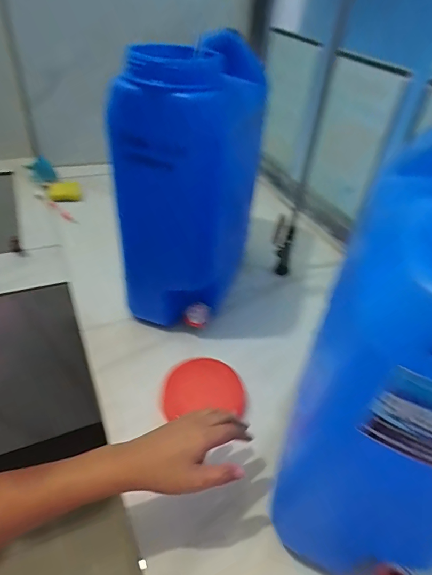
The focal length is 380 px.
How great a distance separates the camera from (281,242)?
2.624 feet

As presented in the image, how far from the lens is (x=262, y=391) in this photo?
61.8cm

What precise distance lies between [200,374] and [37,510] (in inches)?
11.55

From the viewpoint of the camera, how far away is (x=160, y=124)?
18.21 inches

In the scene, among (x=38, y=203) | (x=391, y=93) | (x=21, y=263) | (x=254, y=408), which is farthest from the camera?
(x=38, y=203)

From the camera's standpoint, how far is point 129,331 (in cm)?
66.0

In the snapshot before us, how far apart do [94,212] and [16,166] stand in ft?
1.11

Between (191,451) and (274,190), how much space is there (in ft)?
2.90

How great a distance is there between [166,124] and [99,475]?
39.3cm

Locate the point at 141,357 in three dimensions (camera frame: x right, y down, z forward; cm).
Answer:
(-12.3, 11.6, 63.2)

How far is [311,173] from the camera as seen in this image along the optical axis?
2.604 ft

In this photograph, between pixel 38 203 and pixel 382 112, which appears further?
pixel 38 203

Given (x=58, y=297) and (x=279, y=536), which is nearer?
(x=279, y=536)

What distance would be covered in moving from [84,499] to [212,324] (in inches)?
14.75

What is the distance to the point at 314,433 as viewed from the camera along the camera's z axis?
0.35 meters

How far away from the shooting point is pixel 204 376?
593 millimetres

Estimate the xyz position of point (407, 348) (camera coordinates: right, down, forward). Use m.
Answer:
(0.108, 0.035, 0.216)

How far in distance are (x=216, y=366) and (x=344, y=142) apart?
1.685 ft

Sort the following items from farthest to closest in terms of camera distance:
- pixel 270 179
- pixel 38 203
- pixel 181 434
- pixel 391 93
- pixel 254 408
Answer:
1. pixel 270 179
2. pixel 38 203
3. pixel 391 93
4. pixel 254 408
5. pixel 181 434

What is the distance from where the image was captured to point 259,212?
3.472ft

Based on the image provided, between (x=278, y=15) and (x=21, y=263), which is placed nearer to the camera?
(x=21, y=263)

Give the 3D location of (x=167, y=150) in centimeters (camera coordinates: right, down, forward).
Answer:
(-6.2, -17.7, 49.5)

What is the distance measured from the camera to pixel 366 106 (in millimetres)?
722
